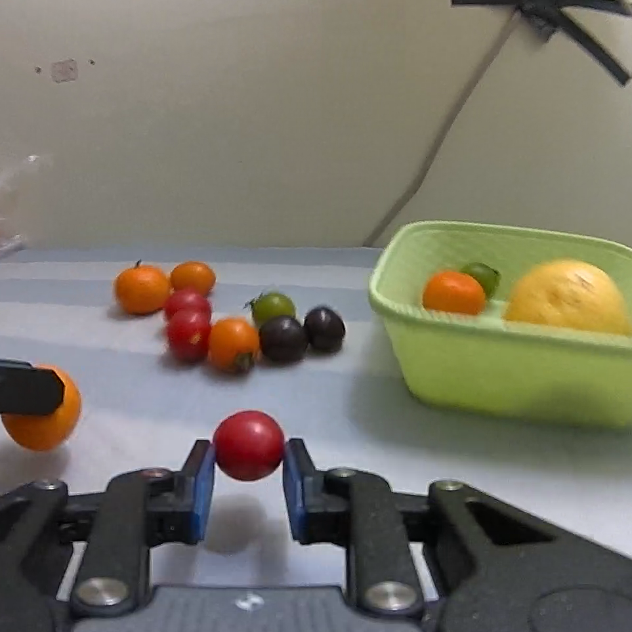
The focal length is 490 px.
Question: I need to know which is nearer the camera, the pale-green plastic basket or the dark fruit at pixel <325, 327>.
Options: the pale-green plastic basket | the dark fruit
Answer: the pale-green plastic basket

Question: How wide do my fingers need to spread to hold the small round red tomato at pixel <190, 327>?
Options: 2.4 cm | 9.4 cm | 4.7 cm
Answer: 2.4 cm

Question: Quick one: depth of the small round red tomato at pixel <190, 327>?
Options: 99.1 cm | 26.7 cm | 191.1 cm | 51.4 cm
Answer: 26.7 cm

